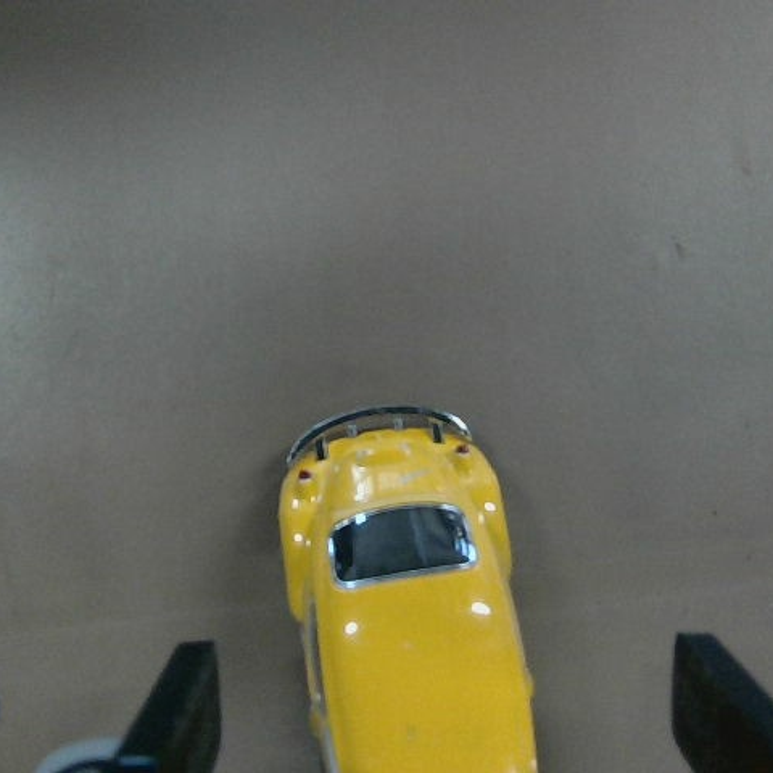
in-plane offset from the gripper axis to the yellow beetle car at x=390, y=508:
0.011m left and 0.035m up
